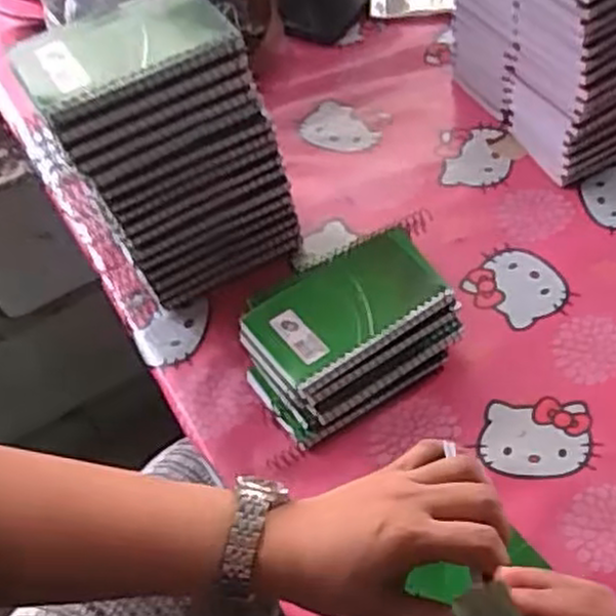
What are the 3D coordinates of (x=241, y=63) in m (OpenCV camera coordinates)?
(-0.037, -0.154, 0.559)

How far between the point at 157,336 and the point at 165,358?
0.85 inches

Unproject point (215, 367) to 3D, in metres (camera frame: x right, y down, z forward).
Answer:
(-0.068, 0.049, 0.618)

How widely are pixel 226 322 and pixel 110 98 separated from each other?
0.181 m

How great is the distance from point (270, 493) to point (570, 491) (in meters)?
0.224

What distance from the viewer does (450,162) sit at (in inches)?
28.42

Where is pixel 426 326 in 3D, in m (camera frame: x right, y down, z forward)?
(0.086, 0.014, 0.550)

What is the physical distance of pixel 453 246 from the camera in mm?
662

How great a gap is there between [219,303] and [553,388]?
0.920 ft

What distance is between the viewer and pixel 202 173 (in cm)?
60.2

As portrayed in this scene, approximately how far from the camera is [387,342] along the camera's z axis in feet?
1.764

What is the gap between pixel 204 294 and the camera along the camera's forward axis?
2.177 ft

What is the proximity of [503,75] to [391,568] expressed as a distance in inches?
20.11

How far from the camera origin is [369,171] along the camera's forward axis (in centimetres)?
73.9

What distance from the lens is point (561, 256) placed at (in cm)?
62.7

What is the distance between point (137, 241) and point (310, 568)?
1.043ft

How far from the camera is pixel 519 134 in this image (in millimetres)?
720

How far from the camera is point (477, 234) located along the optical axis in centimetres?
66.2
